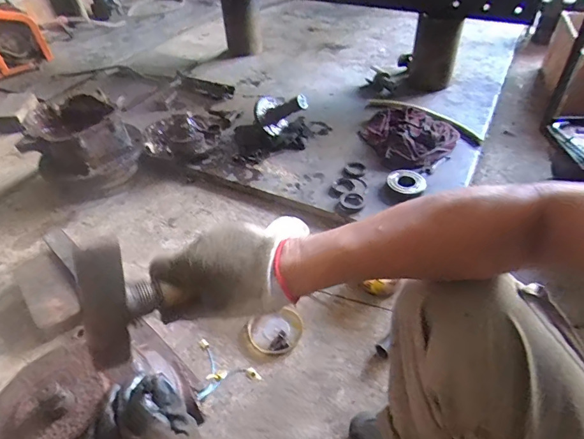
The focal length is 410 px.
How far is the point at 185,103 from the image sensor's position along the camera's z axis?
1535mm

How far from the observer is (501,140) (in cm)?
132.2

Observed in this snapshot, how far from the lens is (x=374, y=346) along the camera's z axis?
834 millimetres

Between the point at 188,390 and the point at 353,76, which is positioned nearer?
the point at 188,390

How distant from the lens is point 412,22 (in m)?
2.019

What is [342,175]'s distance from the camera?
118.7cm

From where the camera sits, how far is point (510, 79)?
1.601 meters

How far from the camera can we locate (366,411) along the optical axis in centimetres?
73.2

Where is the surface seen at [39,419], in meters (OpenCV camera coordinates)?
(-0.265, 0.210, 0.429)

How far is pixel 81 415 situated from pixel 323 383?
18.22 inches

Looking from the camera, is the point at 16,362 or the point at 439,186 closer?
the point at 16,362

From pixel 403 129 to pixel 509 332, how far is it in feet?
3.252

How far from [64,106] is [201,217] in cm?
56.7

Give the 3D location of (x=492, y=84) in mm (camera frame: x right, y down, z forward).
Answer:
(758, -510, 1543)

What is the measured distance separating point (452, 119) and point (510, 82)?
42.7 centimetres

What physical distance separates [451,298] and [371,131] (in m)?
1.022

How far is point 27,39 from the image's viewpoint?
184.3 centimetres

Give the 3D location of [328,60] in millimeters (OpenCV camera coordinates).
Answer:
(167, -726, 1865)

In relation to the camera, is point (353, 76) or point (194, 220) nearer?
point (194, 220)

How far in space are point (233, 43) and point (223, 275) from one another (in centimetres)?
177.6

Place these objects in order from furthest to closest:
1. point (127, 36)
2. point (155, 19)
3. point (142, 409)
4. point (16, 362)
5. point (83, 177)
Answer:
1. point (155, 19)
2. point (127, 36)
3. point (83, 177)
4. point (16, 362)
5. point (142, 409)

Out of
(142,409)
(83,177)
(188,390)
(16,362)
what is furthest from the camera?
(83,177)

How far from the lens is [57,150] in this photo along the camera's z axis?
114.7 cm
